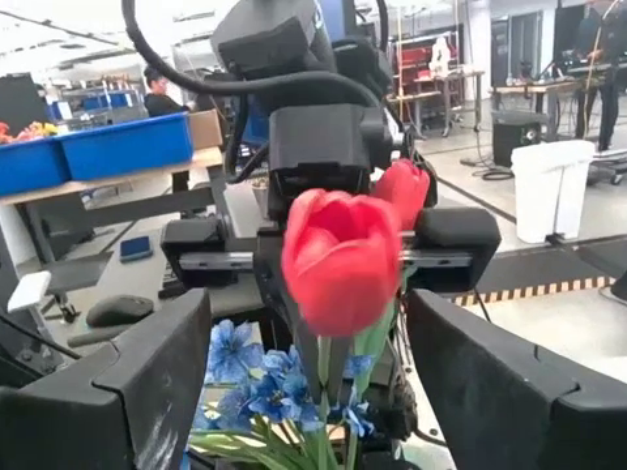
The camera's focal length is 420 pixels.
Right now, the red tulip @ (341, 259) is 0.03 m from the gripper tips.
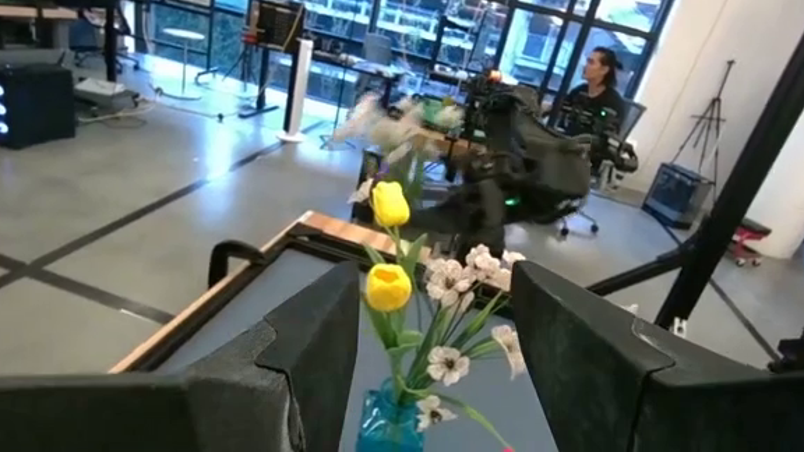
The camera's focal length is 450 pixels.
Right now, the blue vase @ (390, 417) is 0.41 m from the gripper tips.
